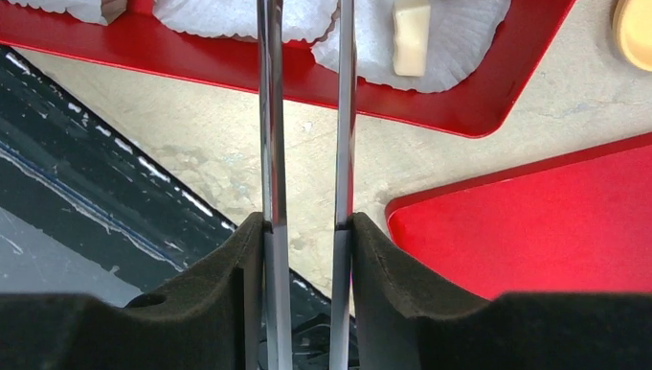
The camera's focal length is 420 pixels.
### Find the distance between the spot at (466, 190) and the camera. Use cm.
28.3 cm

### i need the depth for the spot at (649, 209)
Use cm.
30.4 cm

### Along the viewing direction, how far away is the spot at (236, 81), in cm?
17.7 cm

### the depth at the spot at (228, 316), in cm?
7.2 cm

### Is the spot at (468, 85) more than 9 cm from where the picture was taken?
yes

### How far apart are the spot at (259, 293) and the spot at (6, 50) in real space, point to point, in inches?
8.6 in

